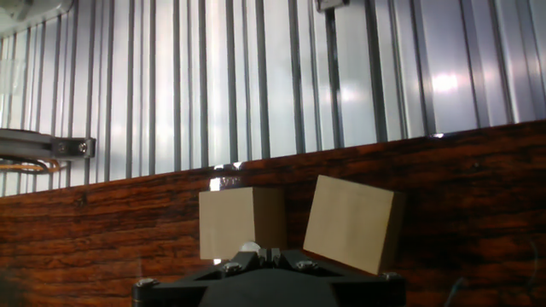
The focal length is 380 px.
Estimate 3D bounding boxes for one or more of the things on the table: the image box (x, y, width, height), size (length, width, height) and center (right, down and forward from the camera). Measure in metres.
beige wooden block: [304, 176, 101, 99], [0.061, 0.059, 0.059], [0.071, 0.055, 0.311] m
beige wooden block: [200, 188, 87, 71], [0.059, 0.059, 0.060], [-0.024, 0.065, 0.361] m

